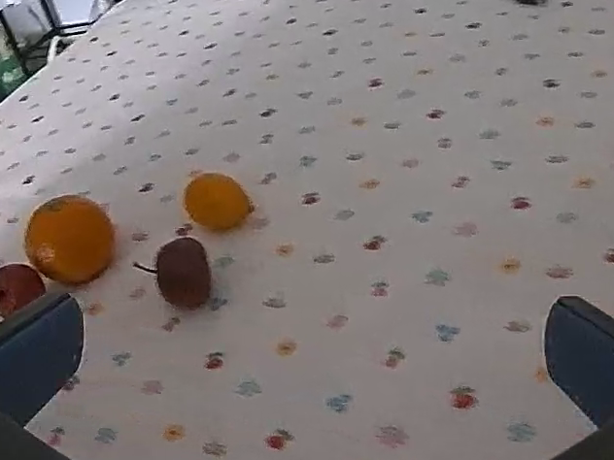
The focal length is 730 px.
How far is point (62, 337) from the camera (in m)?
0.114
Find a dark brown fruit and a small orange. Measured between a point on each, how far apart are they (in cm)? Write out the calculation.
Dark brown fruit: pixel (184, 276), depth ≈ 26.0 cm
Small orange: pixel (71, 241), depth ≈ 28.4 cm
Difference in the image plane ≈ 5.2 cm
Depth difference = 28.4 - 26.0 = 2.4 cm
Total distance = sqrt(difference in the image plane^2 + depth difference^2) = sqrt(5.2^2 + 2.4^2) = 5.7 cm
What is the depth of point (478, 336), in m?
0.217
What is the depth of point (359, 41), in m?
0.418
